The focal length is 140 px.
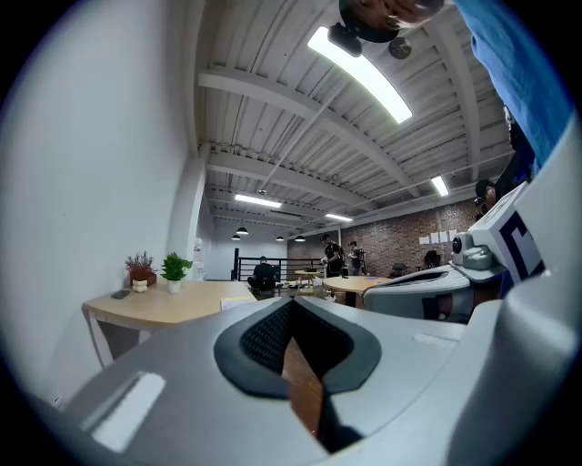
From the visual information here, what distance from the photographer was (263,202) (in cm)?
333.3

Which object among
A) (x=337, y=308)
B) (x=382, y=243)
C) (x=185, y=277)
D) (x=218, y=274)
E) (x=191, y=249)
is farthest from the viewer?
(x=218, y=274)

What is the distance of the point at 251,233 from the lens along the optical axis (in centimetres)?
581.0

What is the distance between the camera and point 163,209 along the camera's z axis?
1268 millimetres

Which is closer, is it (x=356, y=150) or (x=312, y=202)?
(x=356, y=150)

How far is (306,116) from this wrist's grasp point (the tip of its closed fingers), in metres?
1.91

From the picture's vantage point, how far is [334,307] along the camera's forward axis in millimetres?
79

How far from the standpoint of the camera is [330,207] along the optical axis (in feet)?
17.42

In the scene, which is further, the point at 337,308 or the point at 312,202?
the point at 312,202

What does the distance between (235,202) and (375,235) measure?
512.4cm

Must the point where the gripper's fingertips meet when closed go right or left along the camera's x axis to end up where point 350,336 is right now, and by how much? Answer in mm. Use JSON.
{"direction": "right", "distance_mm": 19}

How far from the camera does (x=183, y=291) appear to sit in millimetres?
857

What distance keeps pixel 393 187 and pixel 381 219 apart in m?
1.52

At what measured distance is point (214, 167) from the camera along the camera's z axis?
7.445ft

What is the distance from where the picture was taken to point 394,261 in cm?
390.7

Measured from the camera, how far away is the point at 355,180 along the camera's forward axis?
3.30 m

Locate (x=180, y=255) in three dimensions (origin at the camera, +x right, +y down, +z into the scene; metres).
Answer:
(-1.552, 0.363, 1.631)

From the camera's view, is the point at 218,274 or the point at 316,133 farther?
the point at 218,274

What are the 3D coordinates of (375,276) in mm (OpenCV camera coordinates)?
(3124, 1701, 4397)

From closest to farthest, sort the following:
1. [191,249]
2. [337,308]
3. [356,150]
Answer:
1. [337,308]
2. [191,249]
3. [356,150]

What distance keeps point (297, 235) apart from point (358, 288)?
16.267ft

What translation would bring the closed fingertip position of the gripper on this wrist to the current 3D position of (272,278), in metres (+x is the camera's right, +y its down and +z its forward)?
(-0.459, 1.203, 3.319)

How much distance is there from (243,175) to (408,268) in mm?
5345

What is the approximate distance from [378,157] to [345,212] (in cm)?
344.3

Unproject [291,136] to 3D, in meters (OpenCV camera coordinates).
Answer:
(0.030, -1.594, 2.085)

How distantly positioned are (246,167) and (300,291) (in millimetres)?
2954

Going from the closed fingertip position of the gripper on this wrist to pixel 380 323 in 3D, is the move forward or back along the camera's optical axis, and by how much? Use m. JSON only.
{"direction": "back", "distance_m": 0.056}
